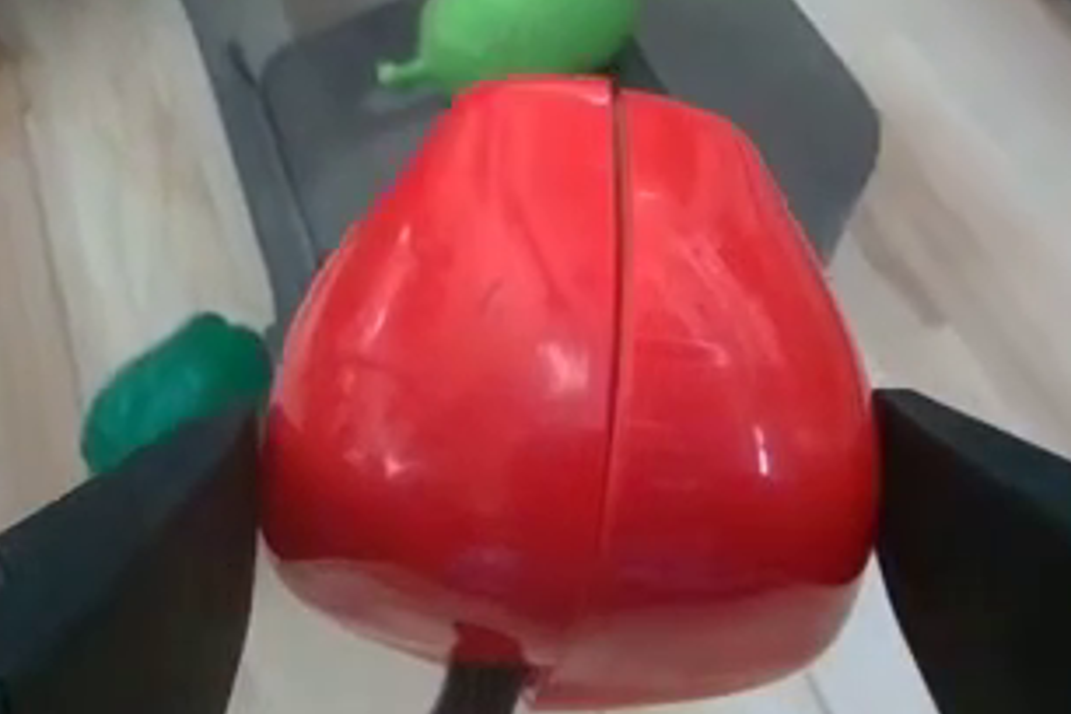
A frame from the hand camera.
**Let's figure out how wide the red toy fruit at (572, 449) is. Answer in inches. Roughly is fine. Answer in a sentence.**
Width-wise, the red toy fruit at (572, 449) comes in at 2 in.

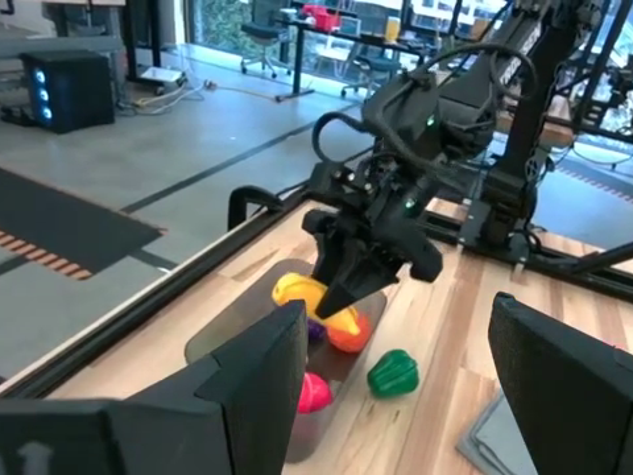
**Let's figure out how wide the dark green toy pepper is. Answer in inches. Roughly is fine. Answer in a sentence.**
Width-wise, the dark green toy pepper comes in at 2 in.

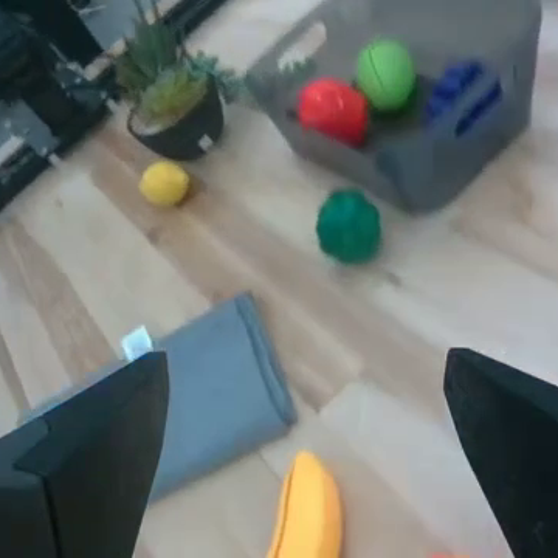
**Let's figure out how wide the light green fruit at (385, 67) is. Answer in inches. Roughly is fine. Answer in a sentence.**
Width-wise, the light green fruit at (385, 67) comes in at 2 in.

